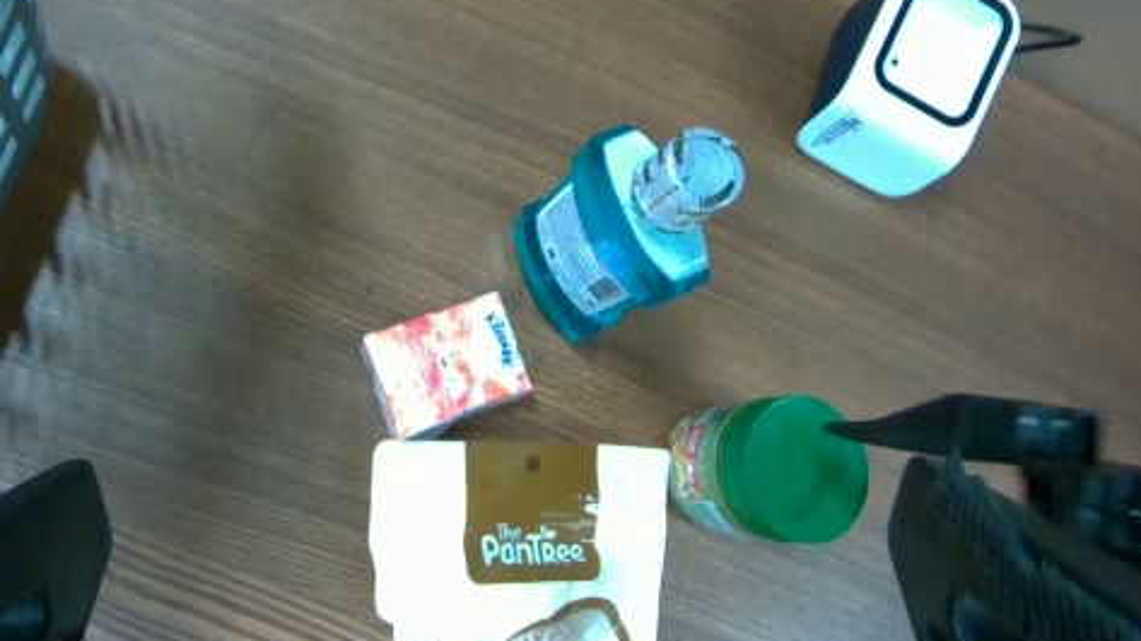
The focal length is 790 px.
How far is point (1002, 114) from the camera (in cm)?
57.1
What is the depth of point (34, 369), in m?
0.36
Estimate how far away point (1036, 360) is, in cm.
51.2
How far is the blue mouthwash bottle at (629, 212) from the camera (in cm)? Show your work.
Real size ≈ 7.3 cm
Endpoints: (593, 137), (670, 298)
Size in the image = √((670 − 593)² + (298 − 137)²) = 178 px
Distance from the camera = focal length × real size ÷ size in the image = 790 × 7.3 ÷ 178 = 32.4 cm
